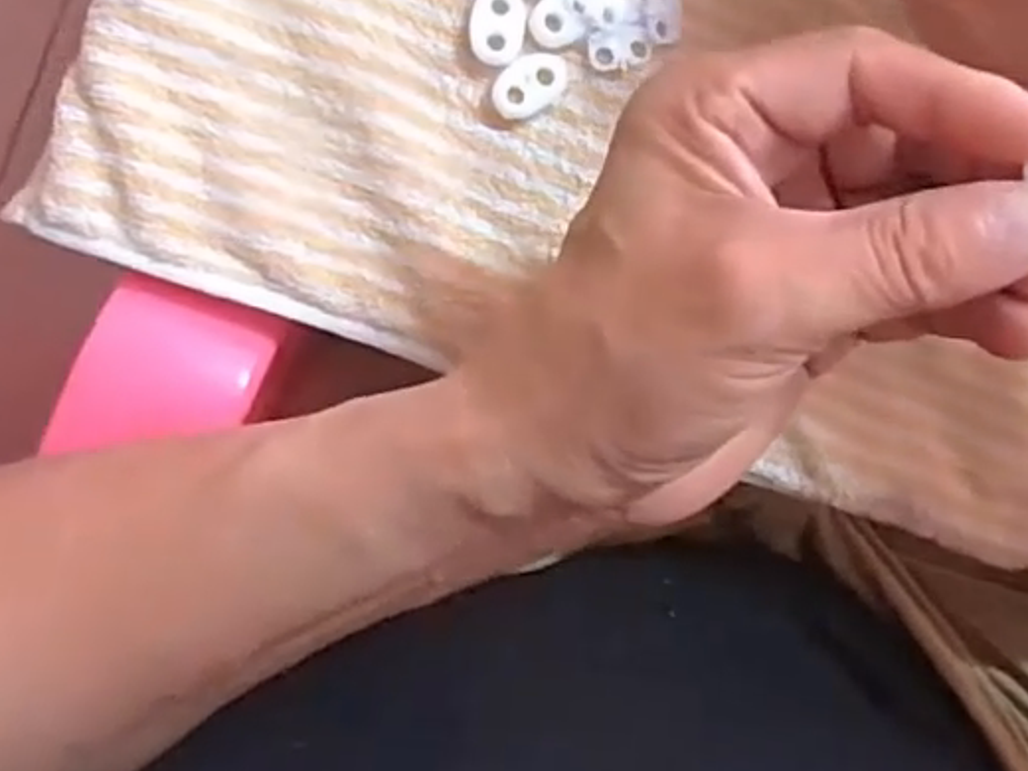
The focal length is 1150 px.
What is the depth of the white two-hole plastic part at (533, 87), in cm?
32.8
